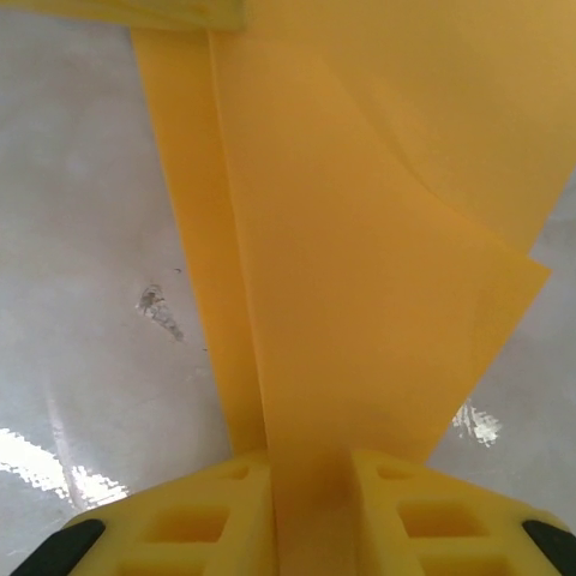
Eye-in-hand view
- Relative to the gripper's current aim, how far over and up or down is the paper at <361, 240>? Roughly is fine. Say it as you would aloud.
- Right one centimetre / up four centimetres
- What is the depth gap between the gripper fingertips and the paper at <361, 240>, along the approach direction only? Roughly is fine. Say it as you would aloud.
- Two centimetres
